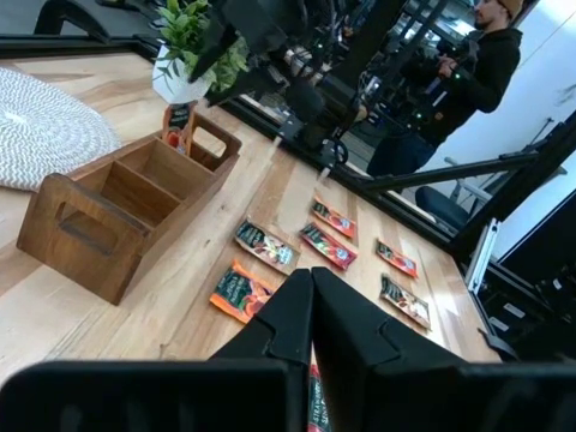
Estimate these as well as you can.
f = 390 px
### Which horizontal direction does the red tea sachet located at <316, 235> take toward the brown wooden three-compartment tray located at <111, 211> in this image, right or left?
left

### Is the red tea sachet located at <316, 235> supposed to come closer to the camera or go farther from the camera to get to the brown wooden three-compartment tray located at <111, 211>?
closer

